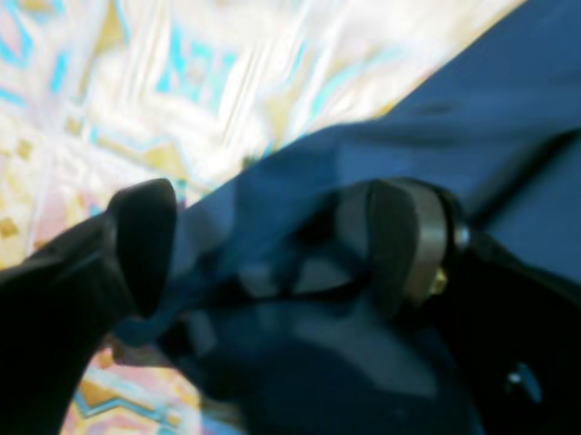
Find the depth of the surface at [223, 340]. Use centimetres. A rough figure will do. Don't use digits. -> Twelve centimetres
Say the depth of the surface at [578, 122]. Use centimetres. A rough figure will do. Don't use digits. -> Eleven centimetres
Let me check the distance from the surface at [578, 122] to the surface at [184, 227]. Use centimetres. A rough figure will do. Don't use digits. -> Fourteen centimetres
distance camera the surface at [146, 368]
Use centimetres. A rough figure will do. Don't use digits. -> Fourteen centimetres
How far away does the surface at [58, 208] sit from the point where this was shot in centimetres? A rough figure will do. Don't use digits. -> Fourteen centimetres
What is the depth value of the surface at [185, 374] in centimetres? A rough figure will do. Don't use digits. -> Thirteen centimetres
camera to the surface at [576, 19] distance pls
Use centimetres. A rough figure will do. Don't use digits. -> Twelve centimetres
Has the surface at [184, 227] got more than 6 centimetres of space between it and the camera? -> Yes
